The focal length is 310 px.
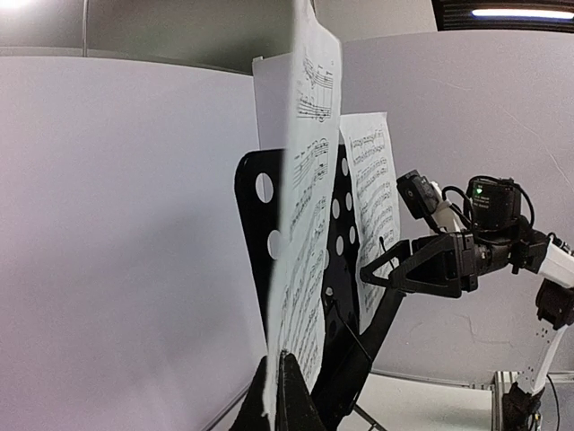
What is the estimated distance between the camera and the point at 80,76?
1.392 ft

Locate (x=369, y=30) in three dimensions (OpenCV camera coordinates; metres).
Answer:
(0.383, -0.752, 1.086)

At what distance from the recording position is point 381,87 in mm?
687

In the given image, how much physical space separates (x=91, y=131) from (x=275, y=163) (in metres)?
0.42

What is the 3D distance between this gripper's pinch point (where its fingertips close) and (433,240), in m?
0.24

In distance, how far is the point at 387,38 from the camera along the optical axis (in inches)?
25.37

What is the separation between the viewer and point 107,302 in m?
0.49

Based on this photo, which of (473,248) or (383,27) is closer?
(473,248)

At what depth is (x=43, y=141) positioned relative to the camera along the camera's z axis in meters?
0.38

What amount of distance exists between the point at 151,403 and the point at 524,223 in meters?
0.78

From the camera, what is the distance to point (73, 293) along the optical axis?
432 millimetres

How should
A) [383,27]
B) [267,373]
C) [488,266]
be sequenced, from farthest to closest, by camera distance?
[383,27] → [488,266] → [267,373]

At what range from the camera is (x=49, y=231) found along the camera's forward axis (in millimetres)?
401

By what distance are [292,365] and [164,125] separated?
614 mm

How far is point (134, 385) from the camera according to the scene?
526 mm

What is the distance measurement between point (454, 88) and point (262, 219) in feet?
2.12

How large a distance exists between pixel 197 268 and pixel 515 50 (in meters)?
0.92

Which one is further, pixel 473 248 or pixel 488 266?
pixel 488 266

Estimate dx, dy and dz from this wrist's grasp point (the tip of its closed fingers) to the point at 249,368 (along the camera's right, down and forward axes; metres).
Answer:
(-0.090, 0.447, 0.783)

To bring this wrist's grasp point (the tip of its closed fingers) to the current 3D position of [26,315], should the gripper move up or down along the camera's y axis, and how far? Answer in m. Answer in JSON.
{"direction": "down", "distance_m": 0.116}

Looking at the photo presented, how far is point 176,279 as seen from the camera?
0.64m

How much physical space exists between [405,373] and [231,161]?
0.83 meters

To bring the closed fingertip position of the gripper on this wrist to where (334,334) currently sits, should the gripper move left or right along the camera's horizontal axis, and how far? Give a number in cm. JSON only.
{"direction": "right", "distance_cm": 5.9}

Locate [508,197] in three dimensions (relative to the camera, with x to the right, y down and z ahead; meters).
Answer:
(0.277, -0.015, 0.294)

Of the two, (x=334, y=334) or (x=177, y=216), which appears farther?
(x=177, y=216)

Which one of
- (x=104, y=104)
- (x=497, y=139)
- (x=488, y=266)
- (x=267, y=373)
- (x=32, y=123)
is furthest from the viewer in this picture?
(x=497, y=139)

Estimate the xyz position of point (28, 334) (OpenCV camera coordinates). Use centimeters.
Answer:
(-40.6, 20.1, 35.1)
